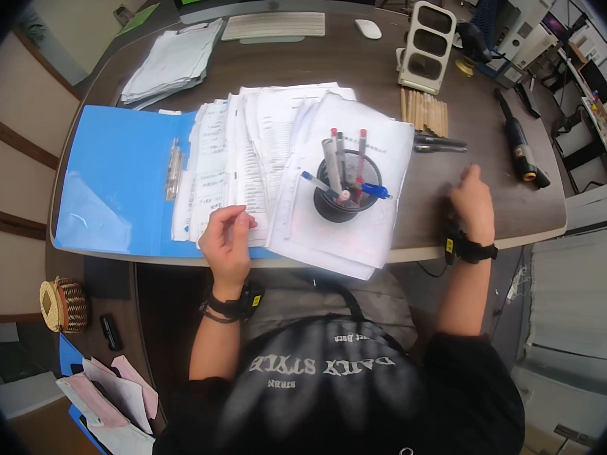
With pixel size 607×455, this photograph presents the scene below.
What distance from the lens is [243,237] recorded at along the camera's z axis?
319mm

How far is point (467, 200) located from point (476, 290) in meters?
0.16

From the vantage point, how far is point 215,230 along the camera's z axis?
29.6cm

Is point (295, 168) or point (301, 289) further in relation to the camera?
point (301, 289)

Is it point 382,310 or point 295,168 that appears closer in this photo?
point 295,168

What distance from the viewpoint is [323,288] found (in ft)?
1.70

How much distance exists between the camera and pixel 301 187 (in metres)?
0.39

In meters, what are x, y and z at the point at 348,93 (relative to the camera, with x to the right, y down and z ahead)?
(0.095, -0.287, 0.436)

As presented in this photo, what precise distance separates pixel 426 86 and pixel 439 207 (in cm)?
30.0

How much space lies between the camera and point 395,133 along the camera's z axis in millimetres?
408

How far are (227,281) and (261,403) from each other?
0.18 m

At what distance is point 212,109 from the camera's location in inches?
16.12

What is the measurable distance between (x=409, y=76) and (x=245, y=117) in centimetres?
38.5

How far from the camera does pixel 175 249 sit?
0.38 m

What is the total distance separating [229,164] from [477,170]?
1.519ft

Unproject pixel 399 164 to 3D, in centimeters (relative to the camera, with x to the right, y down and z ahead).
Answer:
(18.0, -11.9, 40.1)

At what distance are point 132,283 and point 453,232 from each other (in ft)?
2.49

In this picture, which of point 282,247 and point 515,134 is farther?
point 515,134

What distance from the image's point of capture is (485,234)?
0.949 feet

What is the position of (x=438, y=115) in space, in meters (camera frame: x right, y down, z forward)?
(0.312, -0.261, 0.432)

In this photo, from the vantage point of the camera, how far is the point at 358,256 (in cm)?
37.7
